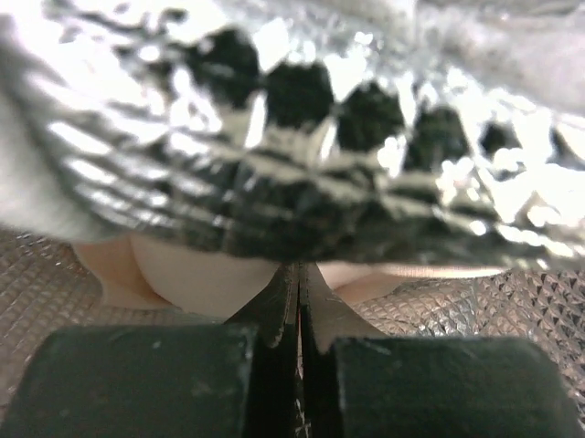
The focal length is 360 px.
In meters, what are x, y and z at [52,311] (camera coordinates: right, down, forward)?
(-0.128, 0.048, 0.184)

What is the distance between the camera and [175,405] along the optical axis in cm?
3.0

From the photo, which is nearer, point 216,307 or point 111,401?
point 111,401

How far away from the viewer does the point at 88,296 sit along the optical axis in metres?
0.189

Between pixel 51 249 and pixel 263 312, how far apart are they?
0.504ft

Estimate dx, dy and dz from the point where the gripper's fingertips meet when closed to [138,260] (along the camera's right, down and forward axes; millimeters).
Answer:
(-83, 2, 35)

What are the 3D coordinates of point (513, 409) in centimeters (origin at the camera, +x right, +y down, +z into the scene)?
(1.8, 1.6, 2.9)

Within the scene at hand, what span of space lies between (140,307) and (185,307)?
2.5 centimetres

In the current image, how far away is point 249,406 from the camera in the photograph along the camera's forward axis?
0.039 metres

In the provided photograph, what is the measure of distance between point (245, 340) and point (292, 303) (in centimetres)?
5.9

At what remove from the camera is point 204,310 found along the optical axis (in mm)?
189

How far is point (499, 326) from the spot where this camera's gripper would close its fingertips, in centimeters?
15.7

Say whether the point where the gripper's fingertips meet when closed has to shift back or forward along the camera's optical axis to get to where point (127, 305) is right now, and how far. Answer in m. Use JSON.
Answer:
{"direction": "forward", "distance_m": 0.043}

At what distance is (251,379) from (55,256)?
0.619 feet

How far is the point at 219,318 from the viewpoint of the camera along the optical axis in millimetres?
191

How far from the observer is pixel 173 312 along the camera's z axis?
19.4 cm

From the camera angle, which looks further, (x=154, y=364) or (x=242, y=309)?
(x=242, y=309)

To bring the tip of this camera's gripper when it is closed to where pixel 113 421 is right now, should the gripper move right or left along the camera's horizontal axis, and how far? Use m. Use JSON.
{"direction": "left", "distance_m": 0.016}

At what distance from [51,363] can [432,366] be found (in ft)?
0.114

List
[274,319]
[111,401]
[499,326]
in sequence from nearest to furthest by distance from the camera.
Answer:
[111,401]
[274,319]
[499,326]

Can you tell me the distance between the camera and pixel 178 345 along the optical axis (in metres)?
0.033

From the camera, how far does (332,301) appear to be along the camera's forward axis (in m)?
0.095

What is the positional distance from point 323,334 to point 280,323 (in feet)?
0.038

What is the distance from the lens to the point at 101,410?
0.030 meters

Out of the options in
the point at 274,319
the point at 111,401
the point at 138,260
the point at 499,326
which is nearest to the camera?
the point at 111,401

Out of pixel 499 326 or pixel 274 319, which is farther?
pixel 499 326

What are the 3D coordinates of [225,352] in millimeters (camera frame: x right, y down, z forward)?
(-7, 12, 33)
